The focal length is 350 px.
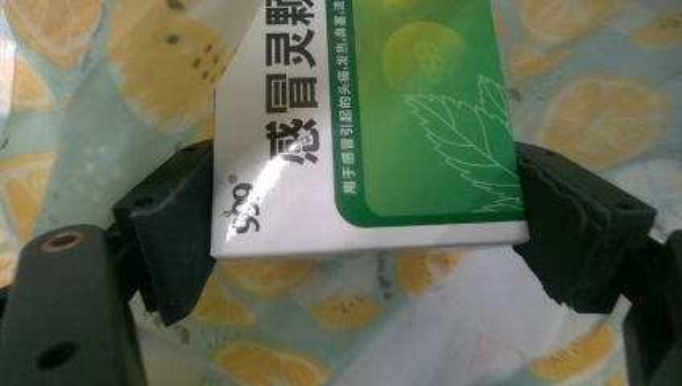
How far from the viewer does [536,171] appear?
73 millimetres

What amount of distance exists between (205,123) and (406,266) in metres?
0.124

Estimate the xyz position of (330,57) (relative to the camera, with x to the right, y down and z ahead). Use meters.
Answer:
(-0.002, -0.031, 0.079)

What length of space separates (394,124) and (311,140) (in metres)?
0.018

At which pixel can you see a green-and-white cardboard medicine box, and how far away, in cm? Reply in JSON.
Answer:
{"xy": [378, 121], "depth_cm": 7.6}

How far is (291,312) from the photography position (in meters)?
0.154

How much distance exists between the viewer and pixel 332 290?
16.0 centimetres

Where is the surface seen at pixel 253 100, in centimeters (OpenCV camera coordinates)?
(-1.9, -2.0, 7.7)

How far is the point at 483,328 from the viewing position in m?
0.166

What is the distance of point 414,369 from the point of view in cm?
15.7

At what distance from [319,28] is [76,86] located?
0.514ft

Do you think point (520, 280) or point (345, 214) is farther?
point (520, 280)

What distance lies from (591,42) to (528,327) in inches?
5.62

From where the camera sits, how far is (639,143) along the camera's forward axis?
157 mm

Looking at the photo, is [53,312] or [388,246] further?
[388,246]

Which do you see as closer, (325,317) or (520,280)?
(325,317)

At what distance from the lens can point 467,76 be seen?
8.0 cm

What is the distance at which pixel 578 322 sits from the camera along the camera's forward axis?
0.563 ft
